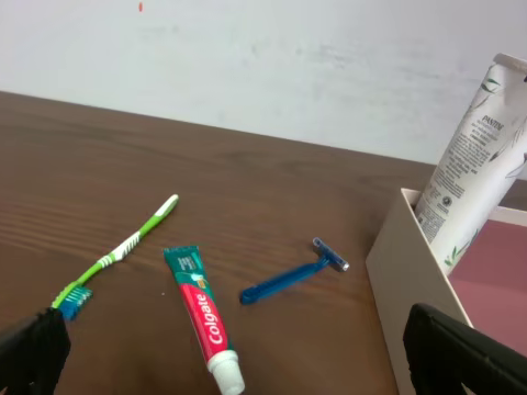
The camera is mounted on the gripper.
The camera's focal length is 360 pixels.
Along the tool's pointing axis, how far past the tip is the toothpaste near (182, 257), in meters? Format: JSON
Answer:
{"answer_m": 0.196}
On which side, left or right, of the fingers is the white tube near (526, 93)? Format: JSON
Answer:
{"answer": "right"}
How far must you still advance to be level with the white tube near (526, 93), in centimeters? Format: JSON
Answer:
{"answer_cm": 16.6}
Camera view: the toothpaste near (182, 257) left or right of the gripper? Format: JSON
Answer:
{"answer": "left"}
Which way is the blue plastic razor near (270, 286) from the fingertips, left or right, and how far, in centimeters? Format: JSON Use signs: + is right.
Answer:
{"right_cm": 3.8}
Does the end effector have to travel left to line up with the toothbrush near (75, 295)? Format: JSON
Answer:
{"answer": true}
